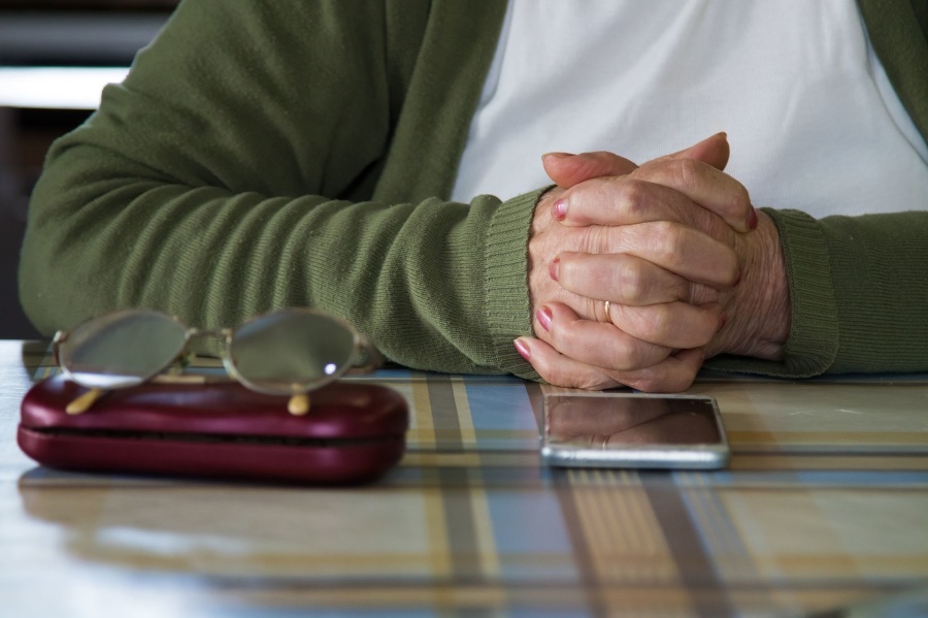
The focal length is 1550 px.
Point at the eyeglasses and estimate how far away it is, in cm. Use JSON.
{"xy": [242, 352], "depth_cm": 59.1}
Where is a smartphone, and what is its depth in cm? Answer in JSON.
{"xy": [632, 431], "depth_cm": 62.1}
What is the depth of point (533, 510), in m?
0.565
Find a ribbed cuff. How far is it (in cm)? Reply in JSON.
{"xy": [509, 281], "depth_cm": 75.0}
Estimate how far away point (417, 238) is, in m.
0.766
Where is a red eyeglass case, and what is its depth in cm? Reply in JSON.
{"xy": [218, 431], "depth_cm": 57.3}
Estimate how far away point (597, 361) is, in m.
0.722
